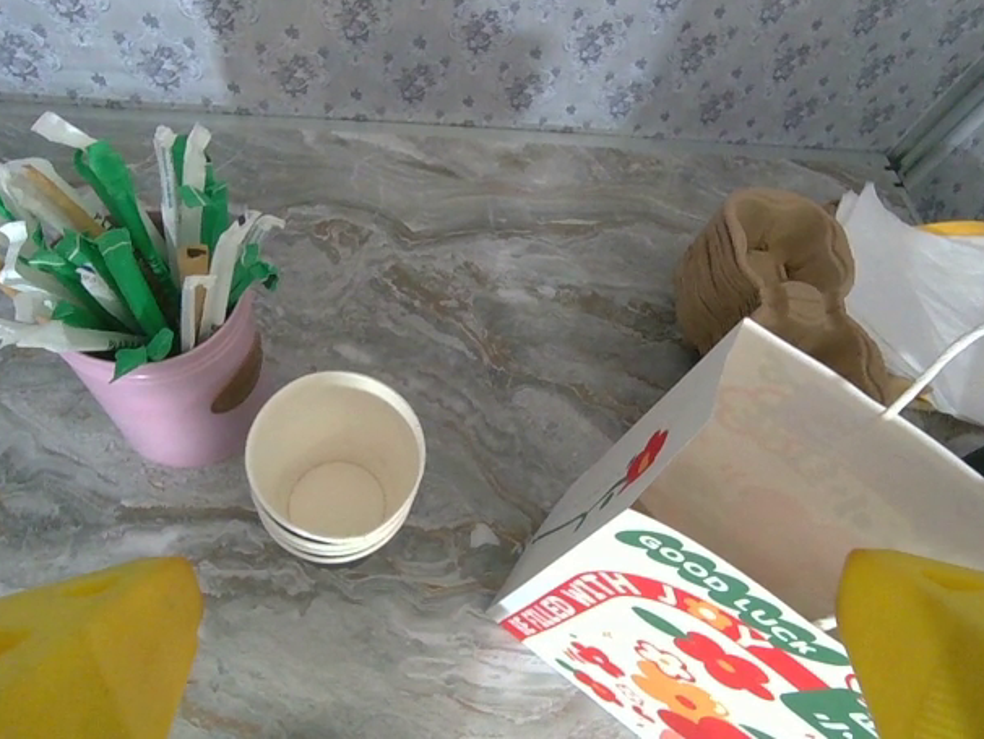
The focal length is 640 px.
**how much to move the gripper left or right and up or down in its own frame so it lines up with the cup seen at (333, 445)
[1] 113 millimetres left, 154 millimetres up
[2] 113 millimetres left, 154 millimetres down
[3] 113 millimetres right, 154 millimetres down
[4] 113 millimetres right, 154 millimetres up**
2

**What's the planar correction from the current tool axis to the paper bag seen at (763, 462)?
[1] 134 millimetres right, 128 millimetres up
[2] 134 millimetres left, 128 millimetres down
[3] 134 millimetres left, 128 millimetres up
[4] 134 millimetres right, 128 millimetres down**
4

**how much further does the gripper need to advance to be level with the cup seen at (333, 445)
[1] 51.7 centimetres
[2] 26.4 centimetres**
2

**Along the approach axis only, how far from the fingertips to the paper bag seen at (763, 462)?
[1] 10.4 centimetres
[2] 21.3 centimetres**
2

